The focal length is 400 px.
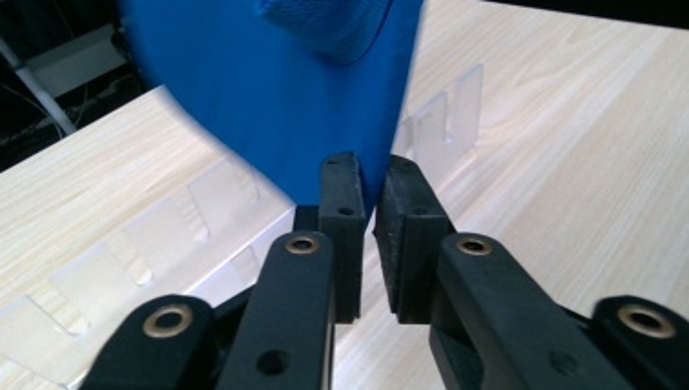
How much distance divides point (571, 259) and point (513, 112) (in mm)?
140

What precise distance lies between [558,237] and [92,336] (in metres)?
0.27

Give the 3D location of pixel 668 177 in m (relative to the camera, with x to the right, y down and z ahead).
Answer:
(0.202, -0.011, 0.247)

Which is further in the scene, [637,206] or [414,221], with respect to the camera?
[637,206]

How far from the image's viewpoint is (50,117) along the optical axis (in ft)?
5.02

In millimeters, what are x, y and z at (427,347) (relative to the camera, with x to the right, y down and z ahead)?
(42, 77, 201)

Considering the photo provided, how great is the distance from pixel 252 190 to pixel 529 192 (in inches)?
7.04

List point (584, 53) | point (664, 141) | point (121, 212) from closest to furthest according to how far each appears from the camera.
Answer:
point (664, 141), point (121, 212), point (584, 53)

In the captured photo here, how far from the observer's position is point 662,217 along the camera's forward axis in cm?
22.9

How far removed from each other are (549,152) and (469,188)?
0.218 ft

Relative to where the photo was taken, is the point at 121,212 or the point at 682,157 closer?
the point at 682,157

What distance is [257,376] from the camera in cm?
4.8

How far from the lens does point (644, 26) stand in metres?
0.37

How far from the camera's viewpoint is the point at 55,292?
268 millimetres

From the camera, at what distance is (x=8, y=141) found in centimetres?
154.4

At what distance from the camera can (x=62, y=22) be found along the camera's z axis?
52.47 inches

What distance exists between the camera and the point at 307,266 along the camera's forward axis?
68mm

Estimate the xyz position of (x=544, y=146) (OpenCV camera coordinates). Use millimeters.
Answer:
(143, -35, 284)

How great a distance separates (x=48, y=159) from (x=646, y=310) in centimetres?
47.5

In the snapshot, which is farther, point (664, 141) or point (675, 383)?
point (664, 141)

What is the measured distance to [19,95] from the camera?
56.21 inches

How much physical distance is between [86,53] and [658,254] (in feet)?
5.32

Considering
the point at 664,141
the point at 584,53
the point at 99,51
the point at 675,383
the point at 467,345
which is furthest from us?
the point at 99,51
